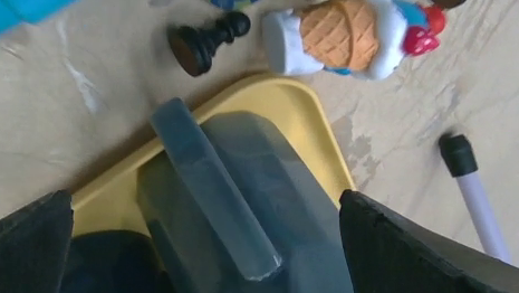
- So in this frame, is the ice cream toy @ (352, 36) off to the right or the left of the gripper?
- right
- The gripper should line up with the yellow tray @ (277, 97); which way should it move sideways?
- right
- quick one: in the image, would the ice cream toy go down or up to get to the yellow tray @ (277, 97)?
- down
